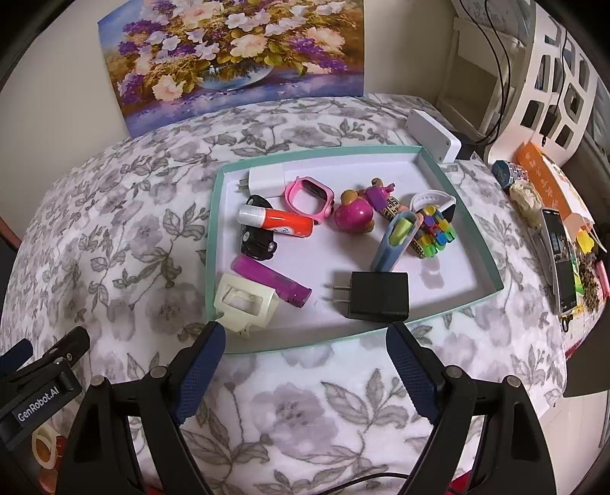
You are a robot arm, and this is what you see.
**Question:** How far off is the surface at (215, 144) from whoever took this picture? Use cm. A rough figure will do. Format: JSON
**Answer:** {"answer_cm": 34}

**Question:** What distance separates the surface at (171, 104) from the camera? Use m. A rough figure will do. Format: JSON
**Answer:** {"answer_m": 0.38}

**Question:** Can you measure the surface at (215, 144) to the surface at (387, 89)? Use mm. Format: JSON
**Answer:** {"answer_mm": 454}

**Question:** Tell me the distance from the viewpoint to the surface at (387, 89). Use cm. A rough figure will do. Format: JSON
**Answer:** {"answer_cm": 45}

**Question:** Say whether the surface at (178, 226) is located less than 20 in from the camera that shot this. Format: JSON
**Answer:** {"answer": true}

